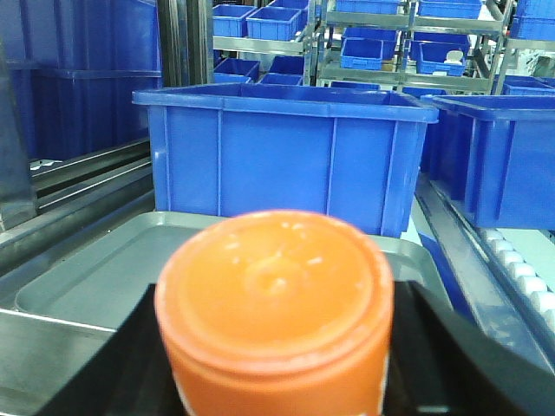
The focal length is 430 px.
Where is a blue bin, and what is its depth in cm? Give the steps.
Position in the image: (336, 151)
Edge pixels: (151, 137), (416, 167)
Apparent size = sqrt((416 - 151)^2 + (167 - 137)^2) = 267 px
Actual size ≈ 32.7 cm
Distance from the camera = focal length * actual size / apparent size = 430 * 32.7 / 267 = 52.7 cm
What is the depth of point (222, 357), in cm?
7.3
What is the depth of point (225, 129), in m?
0.522
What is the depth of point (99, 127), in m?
0.882
